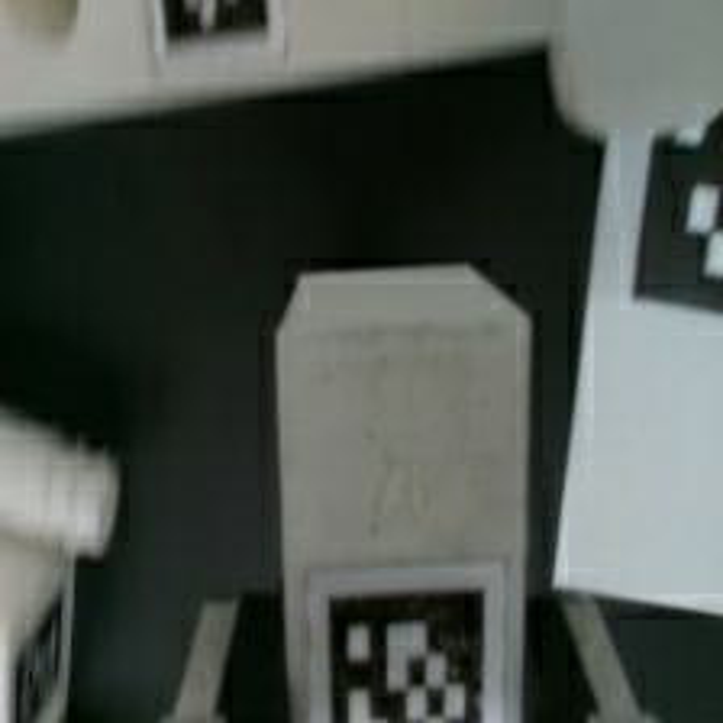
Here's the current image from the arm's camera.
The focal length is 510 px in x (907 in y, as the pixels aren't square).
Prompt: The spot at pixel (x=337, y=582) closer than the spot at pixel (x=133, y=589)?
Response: yep

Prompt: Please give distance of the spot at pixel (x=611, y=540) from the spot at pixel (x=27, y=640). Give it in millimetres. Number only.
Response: 159

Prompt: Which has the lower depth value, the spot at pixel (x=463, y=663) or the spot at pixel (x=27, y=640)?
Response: spot at pixel (x=463, y=663)

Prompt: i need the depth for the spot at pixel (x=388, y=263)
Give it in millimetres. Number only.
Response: 134

